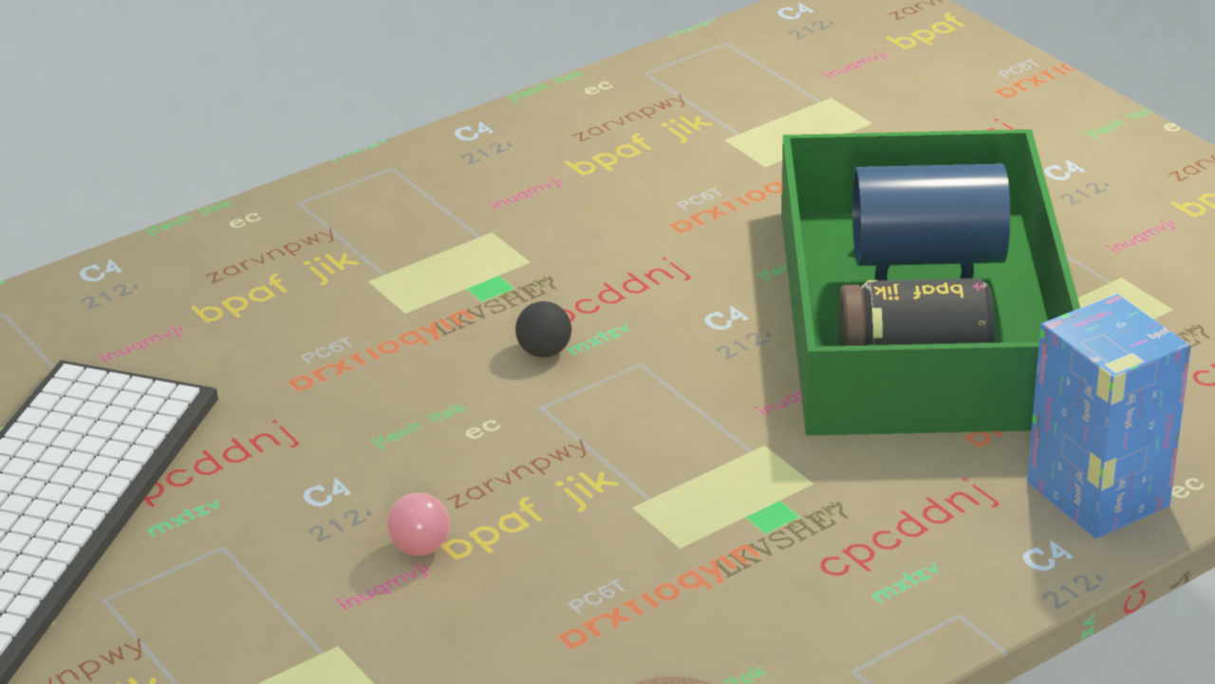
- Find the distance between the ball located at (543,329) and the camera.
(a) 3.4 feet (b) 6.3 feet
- b
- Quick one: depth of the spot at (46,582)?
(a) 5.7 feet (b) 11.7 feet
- a
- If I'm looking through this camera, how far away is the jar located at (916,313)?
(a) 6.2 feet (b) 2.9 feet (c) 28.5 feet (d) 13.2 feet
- a
